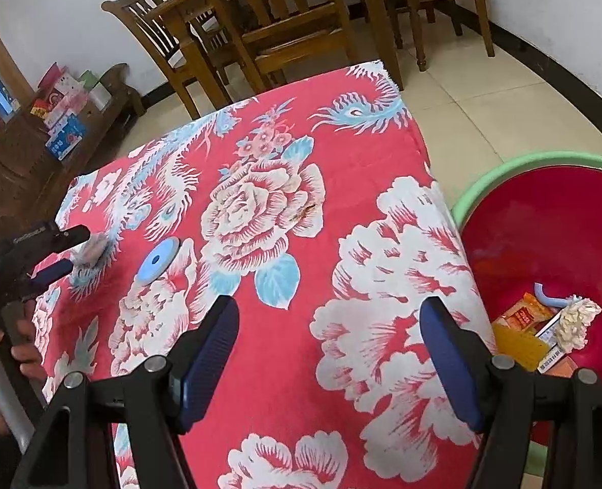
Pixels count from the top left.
- What's the distance to the point at (339, 225) from the camera position?
- Somewhere near 20.4 centimetres.
- Say the depth of the point at (153, 281).
- About 24.2 centimetres from the camera.
- Estimate depth: the point at (317, 428).
- That's 13.9 centimetres.
- Find which of the point at (431, 225) and the point at (481, 133) lies farther from the camera.
- It's the point at (481, 133).
- Which of the point at (361, 222) and the point at (123, 53) is the camera farther from?
- The point at (123, 53) is deeper.
- Can you measure the point at (153, 281) to the point at (123, 53)?
- I get 269.8 centimetres.
- Measure how far the point at (361, 222) and the point at (317, 428) are from each other.
- Roughly 12.8 centimetres.
- distance from the point at (339, 225) to the point at (431, 225)?
- Estimated: 6.0 centimetres.
